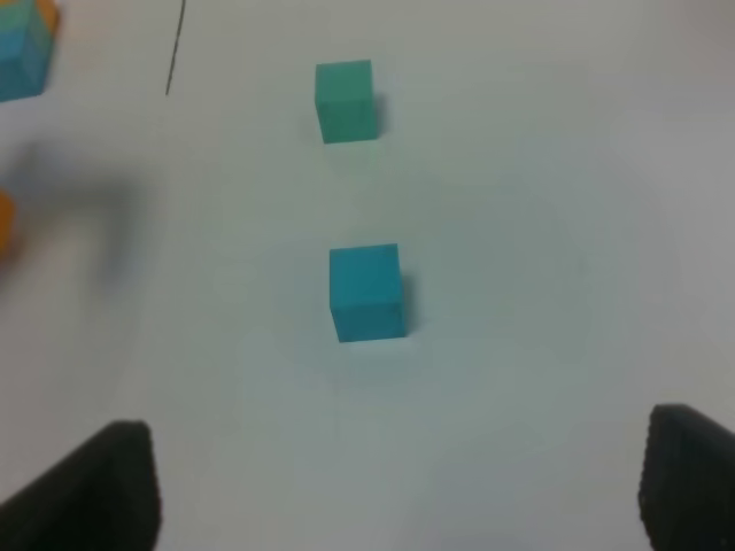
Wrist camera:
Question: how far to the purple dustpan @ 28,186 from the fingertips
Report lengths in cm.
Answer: I can't see the purple dustpan here.

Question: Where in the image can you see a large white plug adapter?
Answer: No large white plug adapter in view, so I can't say.

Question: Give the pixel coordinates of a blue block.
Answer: 368,290

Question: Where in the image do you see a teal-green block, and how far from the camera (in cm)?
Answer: 346,101, 48.0 centimeters

